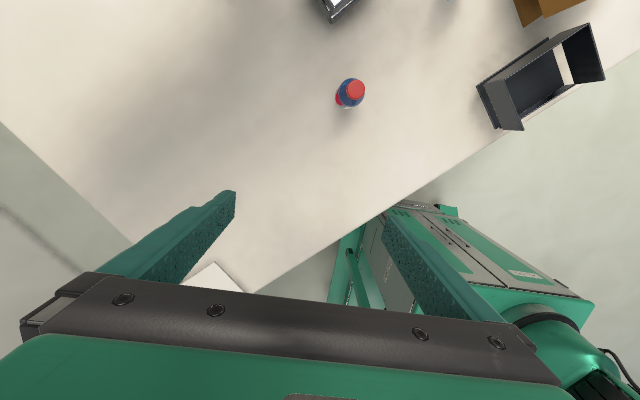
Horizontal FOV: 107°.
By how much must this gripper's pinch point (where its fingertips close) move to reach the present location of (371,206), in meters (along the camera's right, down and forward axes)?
(0.112, -0.001, 0.281)

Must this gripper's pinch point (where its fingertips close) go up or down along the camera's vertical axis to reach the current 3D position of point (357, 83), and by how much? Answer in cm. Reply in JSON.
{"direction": "up", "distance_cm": 16.7}

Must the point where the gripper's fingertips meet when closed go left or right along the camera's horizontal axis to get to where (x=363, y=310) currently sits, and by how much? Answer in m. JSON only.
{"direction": "right", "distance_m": 0.021}

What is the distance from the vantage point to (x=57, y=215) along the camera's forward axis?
126.0 cm

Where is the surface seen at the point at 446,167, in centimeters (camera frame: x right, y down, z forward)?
(24.5, -6.3, 46.6)

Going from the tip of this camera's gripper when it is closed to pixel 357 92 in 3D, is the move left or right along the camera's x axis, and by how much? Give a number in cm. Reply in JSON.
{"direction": "right", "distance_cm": 5.7}

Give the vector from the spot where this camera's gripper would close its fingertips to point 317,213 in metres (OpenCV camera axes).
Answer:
(0.002, 0.014, 0.284)

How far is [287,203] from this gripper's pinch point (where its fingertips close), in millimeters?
281

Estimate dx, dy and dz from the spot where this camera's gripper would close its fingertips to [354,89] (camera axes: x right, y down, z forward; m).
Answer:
(0.053, -0.160, 0.111)

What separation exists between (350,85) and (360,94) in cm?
1.8

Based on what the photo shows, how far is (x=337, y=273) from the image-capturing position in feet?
4.04

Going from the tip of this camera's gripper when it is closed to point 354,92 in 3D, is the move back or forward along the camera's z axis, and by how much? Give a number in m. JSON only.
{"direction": "forward", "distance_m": 0.112}

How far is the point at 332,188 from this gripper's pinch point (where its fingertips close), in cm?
27.2

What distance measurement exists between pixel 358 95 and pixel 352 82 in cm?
1.8

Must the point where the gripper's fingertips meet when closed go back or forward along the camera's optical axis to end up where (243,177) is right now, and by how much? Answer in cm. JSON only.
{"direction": "forward", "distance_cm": 25.7}

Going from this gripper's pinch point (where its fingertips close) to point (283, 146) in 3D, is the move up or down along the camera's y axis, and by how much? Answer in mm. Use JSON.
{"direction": "up", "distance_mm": 114}

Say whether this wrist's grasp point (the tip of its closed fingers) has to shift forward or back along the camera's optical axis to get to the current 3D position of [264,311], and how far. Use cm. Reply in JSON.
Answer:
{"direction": "back", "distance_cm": 13.9}

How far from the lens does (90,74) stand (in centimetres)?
40.4

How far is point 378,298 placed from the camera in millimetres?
1198

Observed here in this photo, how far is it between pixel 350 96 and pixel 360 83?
0.02 m
